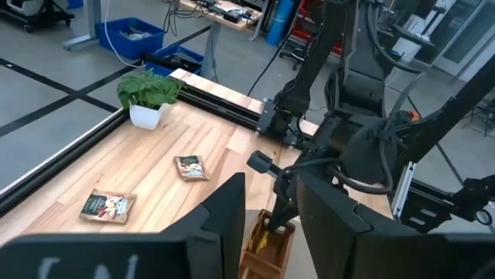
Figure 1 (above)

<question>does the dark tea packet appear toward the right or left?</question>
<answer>left</answer>
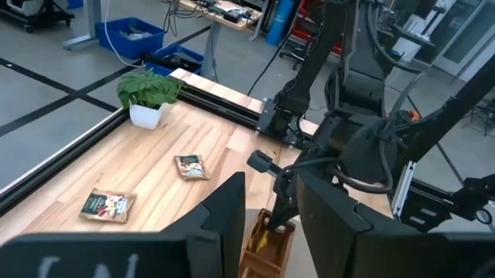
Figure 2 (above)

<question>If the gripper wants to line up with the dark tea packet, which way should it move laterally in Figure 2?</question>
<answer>left</answer>
